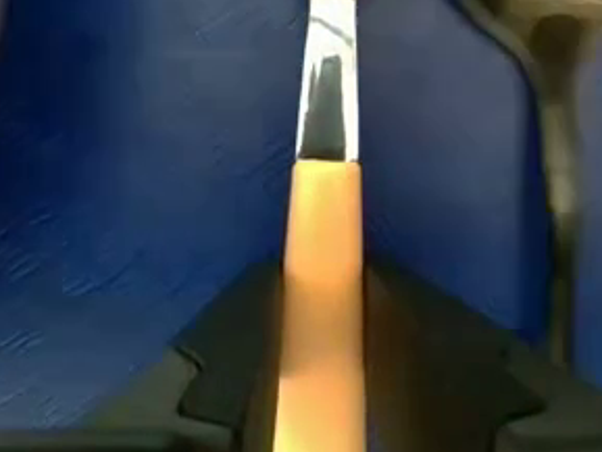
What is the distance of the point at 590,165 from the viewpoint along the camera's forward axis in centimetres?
10.8

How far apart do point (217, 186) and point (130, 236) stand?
0.67 inches

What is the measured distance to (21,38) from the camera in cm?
10.7

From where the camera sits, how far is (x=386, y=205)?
0.110 meters

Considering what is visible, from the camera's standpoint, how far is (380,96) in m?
0.108

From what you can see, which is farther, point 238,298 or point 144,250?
point 144,250

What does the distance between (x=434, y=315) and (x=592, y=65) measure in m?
0.052

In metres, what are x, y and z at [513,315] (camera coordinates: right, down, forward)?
(0.034, 0.014, 0.112)

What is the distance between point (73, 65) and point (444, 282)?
7.0 centimetres

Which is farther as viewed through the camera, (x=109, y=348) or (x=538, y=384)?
(x=109, y=348)

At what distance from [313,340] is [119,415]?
46mm

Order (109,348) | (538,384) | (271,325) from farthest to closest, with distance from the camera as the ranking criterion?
1. (109,348)
2. (271,325)
3. (538,384)

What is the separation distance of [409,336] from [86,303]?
0.057 metres

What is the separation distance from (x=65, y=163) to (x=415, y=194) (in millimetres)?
58

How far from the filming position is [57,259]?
11.2cm

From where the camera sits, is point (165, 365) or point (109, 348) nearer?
point (165, 365)

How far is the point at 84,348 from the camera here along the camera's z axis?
11.4 cm

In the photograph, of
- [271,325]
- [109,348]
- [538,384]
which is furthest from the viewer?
[109,348]

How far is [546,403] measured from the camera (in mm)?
64

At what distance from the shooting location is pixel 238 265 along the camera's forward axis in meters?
0.112

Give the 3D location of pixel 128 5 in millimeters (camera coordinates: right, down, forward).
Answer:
(-28, -36, 106)

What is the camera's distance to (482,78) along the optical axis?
4.21 inches

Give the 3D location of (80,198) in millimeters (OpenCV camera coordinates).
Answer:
(-37, -5, 111)
